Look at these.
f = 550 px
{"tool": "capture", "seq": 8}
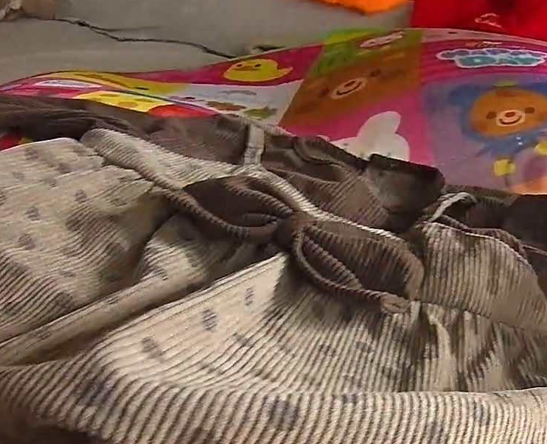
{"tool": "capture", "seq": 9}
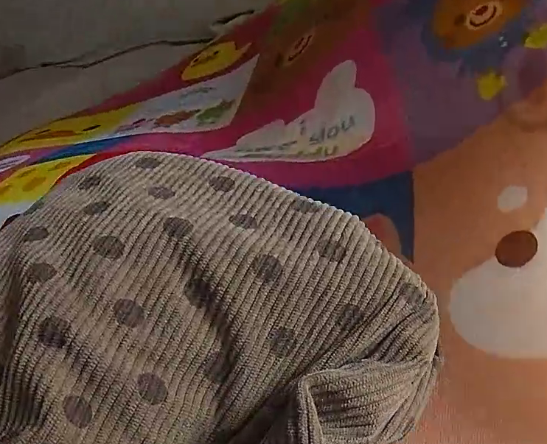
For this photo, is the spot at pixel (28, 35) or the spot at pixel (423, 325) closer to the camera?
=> The spot at pixel (423, 325).
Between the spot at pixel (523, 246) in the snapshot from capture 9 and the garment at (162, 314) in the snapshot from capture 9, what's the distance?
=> About 0.174 meters.
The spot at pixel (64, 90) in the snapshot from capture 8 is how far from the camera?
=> About 0.605 meters.
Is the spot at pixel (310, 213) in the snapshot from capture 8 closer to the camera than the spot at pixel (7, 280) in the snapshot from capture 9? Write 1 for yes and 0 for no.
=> 0
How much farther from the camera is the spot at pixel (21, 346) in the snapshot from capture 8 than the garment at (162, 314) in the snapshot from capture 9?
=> 0.048 meters.
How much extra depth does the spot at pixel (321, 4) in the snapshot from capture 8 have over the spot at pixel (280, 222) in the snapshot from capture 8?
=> About 0.904 meters.
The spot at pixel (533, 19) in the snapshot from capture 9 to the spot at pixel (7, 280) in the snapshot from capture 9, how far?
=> About 0.318 meters.
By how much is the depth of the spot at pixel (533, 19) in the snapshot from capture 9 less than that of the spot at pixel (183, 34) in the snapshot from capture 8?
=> 1.089 meters.
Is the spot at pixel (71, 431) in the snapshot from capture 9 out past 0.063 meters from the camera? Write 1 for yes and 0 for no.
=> 1
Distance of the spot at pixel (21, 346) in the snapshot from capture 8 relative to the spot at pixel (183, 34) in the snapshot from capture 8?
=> About 1.326 meters.
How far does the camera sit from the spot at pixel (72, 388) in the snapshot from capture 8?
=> About 0.150 meters.
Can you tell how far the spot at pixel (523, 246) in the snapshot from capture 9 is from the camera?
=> About 0.239 meters.
